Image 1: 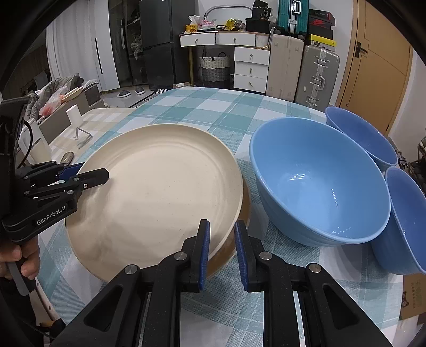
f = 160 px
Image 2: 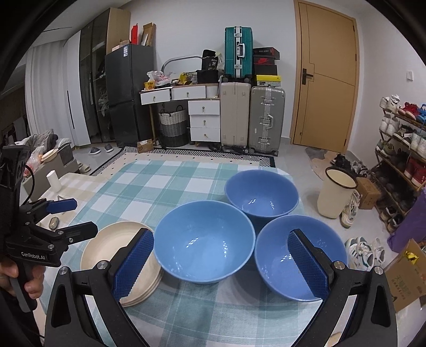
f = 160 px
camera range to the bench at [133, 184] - 55.1 cm
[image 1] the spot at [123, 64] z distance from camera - 188.1 cm
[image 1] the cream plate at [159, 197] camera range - 18.3 cm
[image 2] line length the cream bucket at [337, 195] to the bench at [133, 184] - 117.6 cm
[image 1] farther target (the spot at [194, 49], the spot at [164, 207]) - the spot at [194, 49]
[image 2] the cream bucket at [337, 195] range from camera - 90.2 cm
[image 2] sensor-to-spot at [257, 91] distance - 148.9 cm
